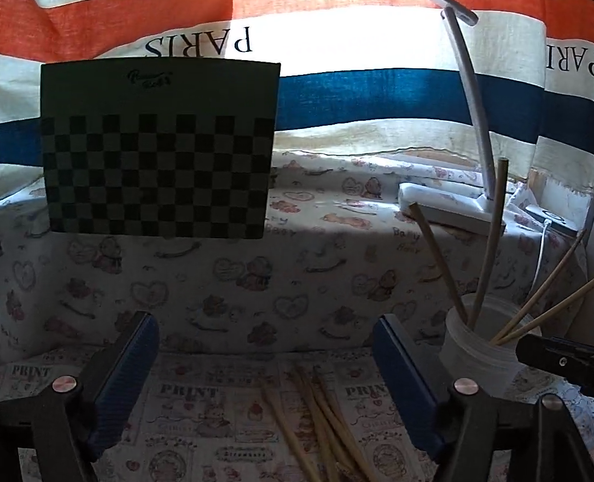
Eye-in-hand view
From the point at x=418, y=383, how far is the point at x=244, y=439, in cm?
about 21.5 centimetres
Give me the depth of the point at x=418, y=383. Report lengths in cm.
about 8.0 centimetres
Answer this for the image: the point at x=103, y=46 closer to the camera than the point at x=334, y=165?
yes
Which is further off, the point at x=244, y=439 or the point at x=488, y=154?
the point at x=488, y=154
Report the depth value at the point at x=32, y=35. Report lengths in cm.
about 18.3 centimetres
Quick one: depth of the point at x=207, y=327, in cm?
about 31.0 centimetres
